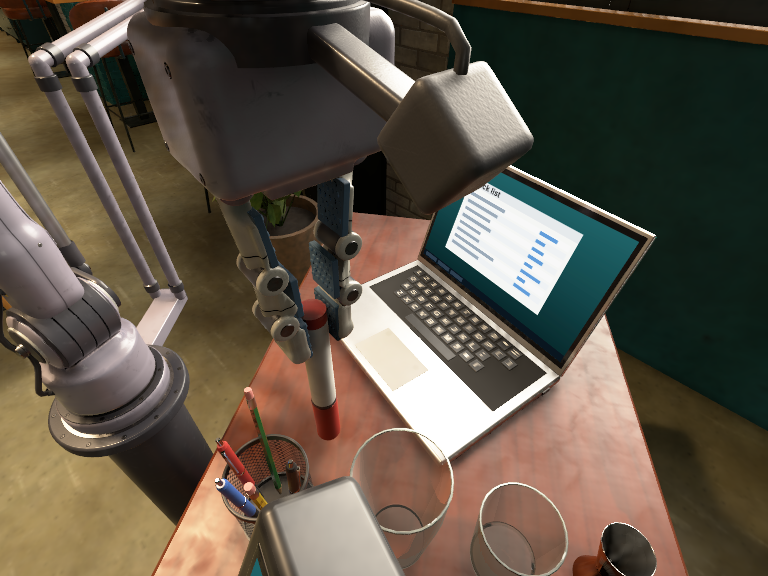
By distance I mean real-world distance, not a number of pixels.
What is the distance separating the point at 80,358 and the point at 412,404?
395mm

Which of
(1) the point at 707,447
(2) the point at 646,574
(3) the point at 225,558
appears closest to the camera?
(2) the point at 646,574

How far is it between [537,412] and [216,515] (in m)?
0.414

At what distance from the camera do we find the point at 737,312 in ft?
4.507

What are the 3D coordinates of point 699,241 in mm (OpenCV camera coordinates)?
(1066, -157, 1356)

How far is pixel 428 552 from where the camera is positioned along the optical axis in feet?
1.377

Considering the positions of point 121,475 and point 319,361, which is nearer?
point 319,361

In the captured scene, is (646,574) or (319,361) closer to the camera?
(319,361)

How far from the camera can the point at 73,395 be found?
46.2cm

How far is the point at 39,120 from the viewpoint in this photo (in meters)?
3.810

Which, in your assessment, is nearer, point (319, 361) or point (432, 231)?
point (319, 361)

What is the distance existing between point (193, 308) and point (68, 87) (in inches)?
176.14

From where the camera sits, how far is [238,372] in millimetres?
1666

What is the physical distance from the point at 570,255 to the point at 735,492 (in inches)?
55.22

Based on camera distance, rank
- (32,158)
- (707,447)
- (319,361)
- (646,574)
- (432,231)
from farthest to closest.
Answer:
(32,158), (707,447), (432,231), (646,574), (319,361)

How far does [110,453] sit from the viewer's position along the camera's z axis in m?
0.498

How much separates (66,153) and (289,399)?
12.652ft

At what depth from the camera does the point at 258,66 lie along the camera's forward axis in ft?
0.364

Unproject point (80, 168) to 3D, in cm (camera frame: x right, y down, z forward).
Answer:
(-231.4, -91.1, 306.0)

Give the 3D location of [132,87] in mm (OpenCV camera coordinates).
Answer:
(-2273, -1812, 3628)

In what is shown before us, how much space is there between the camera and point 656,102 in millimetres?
1263

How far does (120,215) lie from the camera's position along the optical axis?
0.614m

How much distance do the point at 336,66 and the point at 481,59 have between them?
177.1cm
